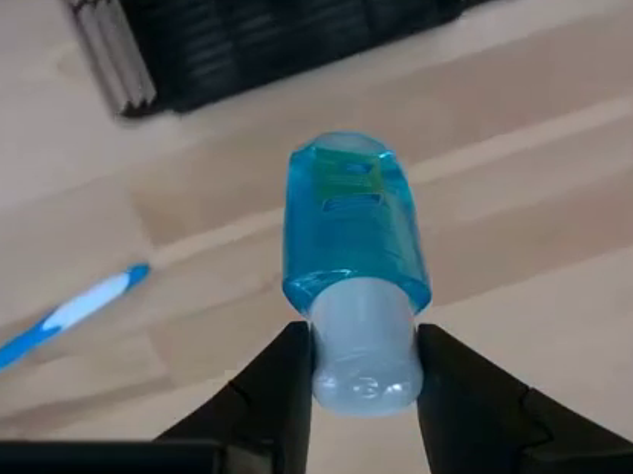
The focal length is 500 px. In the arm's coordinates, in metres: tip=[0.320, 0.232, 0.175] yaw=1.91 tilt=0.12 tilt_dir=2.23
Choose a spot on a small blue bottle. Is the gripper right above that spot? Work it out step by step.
Small blue bottle: at (353, 230)
Spot straight below the gripper: (360, 344)
Offset right in the picture ≈ 0.001 m
Offset up in the picture ≈ 0.022 m
Picture right, in the arm's axes = (cos(yaw), sin(yaw)) = (cos(1.91), sin(1.91)) = (-0.333, 0.943)
Picture up, in the arm's axes = (-sin(yaw), cos(yaw)) = (-0.943, -0.333)
Move = offset right × picture right + offset up × picture up = 0.001 × (-0.333, 0.943) + 0.022 × (-0.943, -0.333) = (-0.021, -0.006) m
Goal = tip + move = (0.320, 0.232) + (-0.021, -0.006) = (0.299, 0.226) m
Distance to move = √((-0.021)² + (-0.006)²) = 0.022 m
Lined up (within 0.02 m)? 0.022 ≥ 0.02, so no
